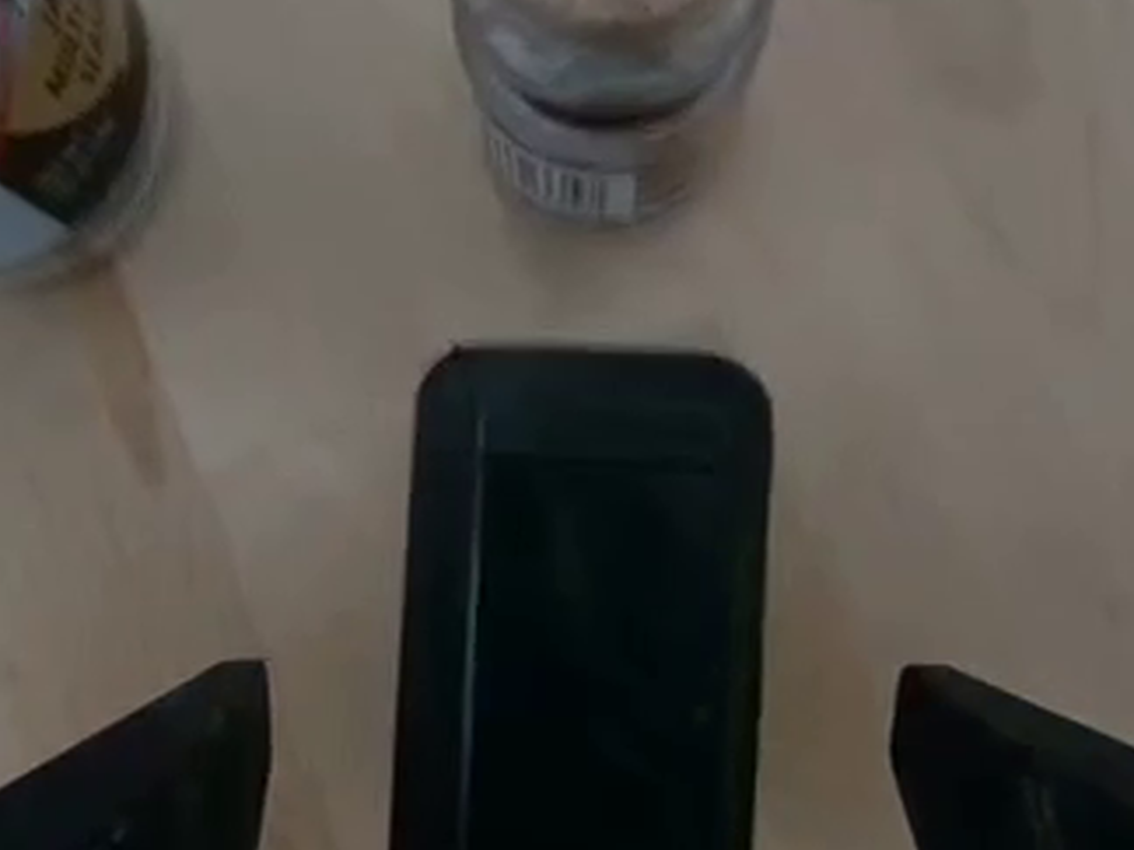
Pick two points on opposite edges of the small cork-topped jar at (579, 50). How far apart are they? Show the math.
True size ≈ 3.7 cm
Endpoints: (460, 50), (757, 50)
Size in pixels = 757 − 460 = 297 px
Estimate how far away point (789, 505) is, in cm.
17.8
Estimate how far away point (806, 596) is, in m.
0.177
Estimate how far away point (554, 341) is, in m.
0.183
